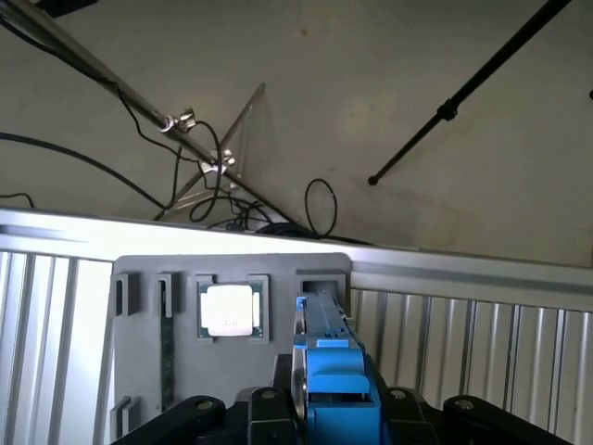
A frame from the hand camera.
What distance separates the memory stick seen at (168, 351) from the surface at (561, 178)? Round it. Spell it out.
One hundred thirty-two centimetres.
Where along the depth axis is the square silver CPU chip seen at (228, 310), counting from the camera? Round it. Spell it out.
Thirty centimetres.
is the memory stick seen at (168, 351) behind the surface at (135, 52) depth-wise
No.
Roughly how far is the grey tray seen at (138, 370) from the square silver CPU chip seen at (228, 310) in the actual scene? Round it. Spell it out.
Ten centimetres.
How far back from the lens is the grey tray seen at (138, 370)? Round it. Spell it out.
Thirty-two centimetres.
